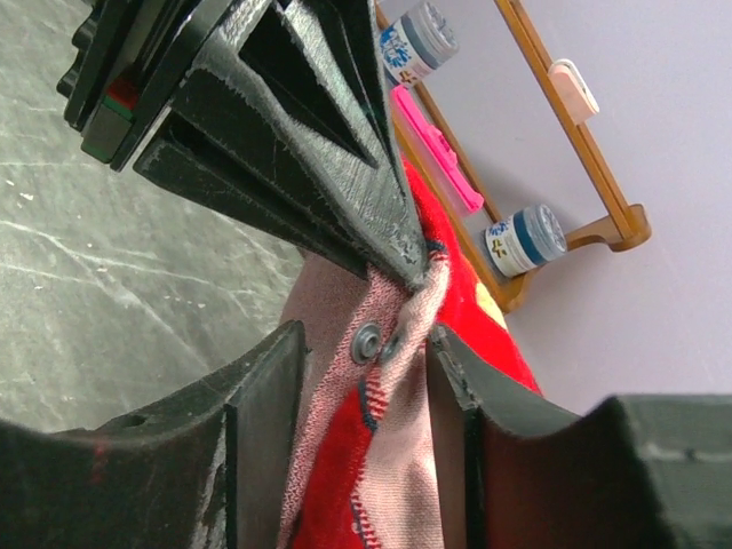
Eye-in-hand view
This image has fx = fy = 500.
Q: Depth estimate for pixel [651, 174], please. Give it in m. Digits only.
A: 0.569
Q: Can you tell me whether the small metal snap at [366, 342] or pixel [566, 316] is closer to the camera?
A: small metal snap at [366, 342]
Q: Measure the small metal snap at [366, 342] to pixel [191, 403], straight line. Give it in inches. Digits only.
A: 2.0
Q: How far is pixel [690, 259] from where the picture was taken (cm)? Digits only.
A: 55.1
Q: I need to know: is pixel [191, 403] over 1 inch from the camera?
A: yes
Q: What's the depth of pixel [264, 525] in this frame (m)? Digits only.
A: 0.092
